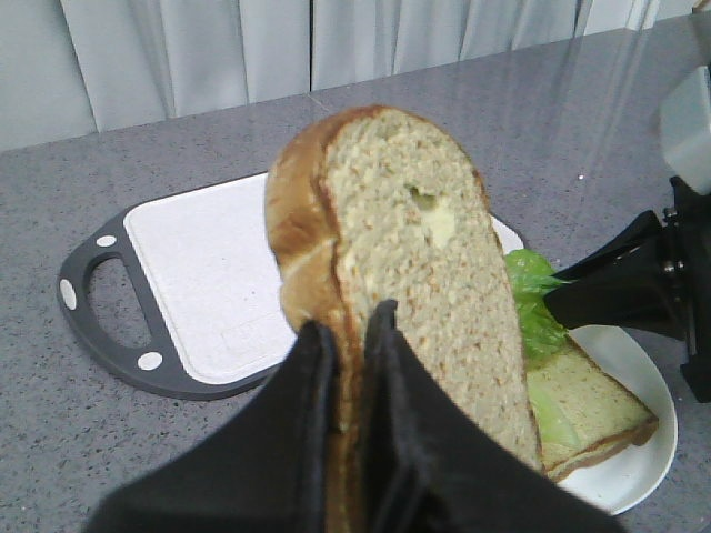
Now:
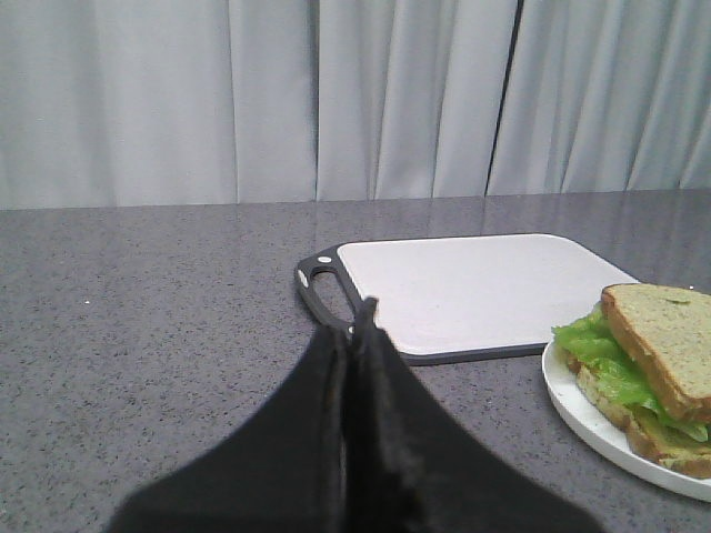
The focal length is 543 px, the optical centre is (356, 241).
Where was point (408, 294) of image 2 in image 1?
[216, 280]
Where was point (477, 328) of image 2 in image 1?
hidden
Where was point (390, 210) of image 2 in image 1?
[196, 132]
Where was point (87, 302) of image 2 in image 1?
out of view
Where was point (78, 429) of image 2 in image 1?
out of view
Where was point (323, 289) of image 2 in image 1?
[107, 290]
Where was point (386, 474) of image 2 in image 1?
on the gripper
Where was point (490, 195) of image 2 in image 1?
[316, 91]
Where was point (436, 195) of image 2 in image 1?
[252, 100]
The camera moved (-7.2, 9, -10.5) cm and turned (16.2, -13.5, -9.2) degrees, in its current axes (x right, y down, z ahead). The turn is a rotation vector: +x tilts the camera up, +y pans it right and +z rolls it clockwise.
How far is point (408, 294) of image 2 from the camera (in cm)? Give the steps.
Match in image 1: (216, 280)
Lens distortion: small
With the camera's turn undone = (216, 280) rotated by (-16.2, 13.5, 9.2) degrees = (326, 424)
Parallax in y = 424 - 294 = 130 px
Pixels from centre = 424 - 241 = 183 px
Depth = (focal length * move down - pixels from centre * move ahead) / parallax = (543 * 9 - 183 * (-10.5)) / 130 = (4887 - (-1921.5)) / 130 = 6808.5 / 130 = 52.4 cm
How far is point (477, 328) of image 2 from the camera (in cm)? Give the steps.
Match in image 1: hidden, so can't triangulate
Depth ~ 47.4 cm
